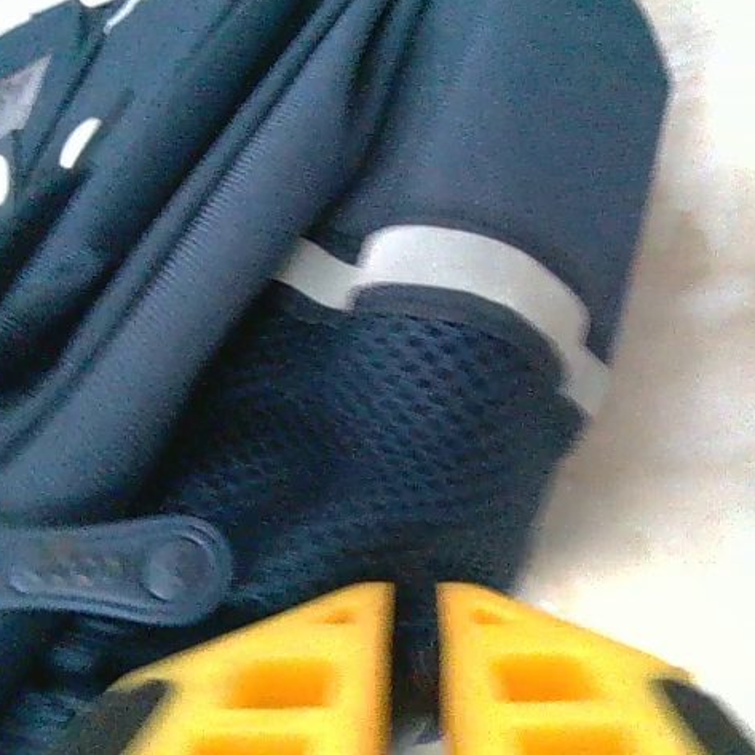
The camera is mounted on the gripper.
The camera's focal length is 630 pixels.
The backpack near (268, 260) moves left: farther from gripper?
Yes
To be placed on the backpack near (268, 260), does the zipper near (158, 570) have to go down or up in the frame?
Up
Hey, can you tell whether the zipper near (158, 570) is left or right of the gripper in this picture?
Left
